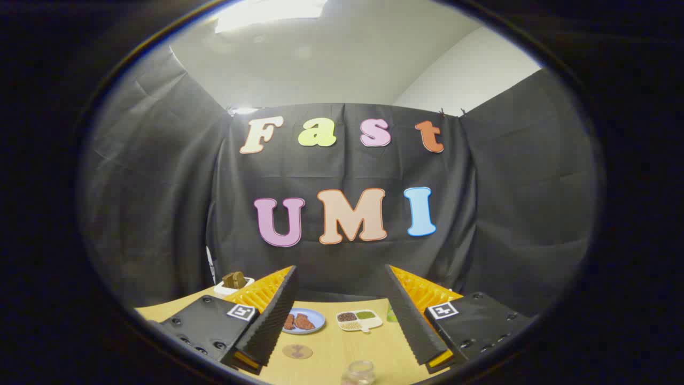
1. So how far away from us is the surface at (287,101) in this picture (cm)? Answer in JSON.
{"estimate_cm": 203.6}
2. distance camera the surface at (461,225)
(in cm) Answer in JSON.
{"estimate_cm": 81.6}
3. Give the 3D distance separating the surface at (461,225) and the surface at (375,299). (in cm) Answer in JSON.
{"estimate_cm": 66.9}
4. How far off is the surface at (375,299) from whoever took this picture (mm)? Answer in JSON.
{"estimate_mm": 797}
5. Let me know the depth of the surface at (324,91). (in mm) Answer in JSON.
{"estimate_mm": 1957}
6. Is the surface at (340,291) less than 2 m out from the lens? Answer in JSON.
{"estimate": true}
